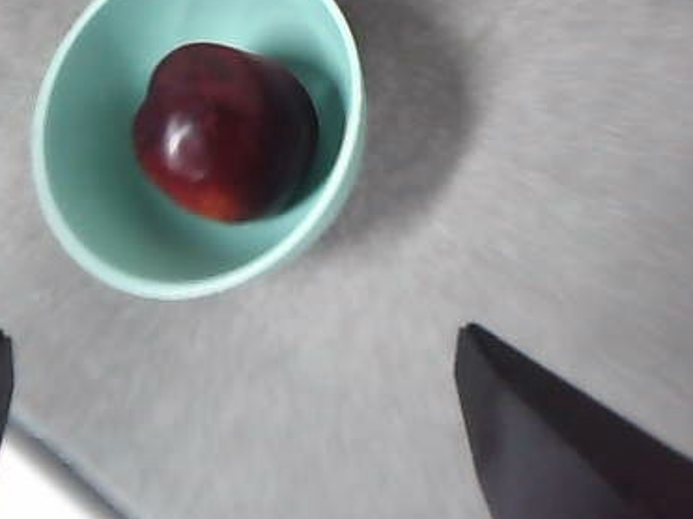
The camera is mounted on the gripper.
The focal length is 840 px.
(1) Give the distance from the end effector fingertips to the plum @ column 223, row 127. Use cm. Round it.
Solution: 15
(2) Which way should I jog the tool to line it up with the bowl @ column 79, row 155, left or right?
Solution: left
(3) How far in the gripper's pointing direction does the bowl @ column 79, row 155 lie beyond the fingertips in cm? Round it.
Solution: 19
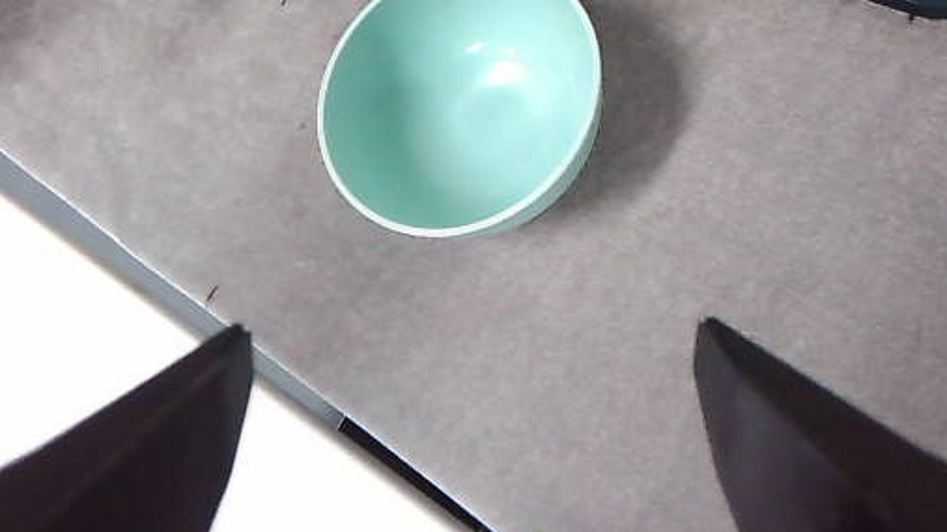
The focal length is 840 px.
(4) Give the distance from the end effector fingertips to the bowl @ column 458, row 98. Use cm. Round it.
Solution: 27
